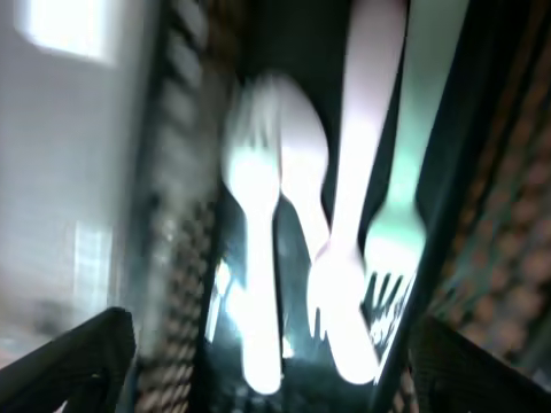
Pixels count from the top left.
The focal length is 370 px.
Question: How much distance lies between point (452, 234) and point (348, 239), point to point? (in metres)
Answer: 0.048m.

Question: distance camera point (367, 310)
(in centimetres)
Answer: 18.8cm.

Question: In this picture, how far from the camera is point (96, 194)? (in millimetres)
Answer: 197mm.

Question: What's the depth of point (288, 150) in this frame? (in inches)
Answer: 6.7in.

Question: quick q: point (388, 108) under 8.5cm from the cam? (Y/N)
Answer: N.

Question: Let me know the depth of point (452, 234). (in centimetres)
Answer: 17.3cm.

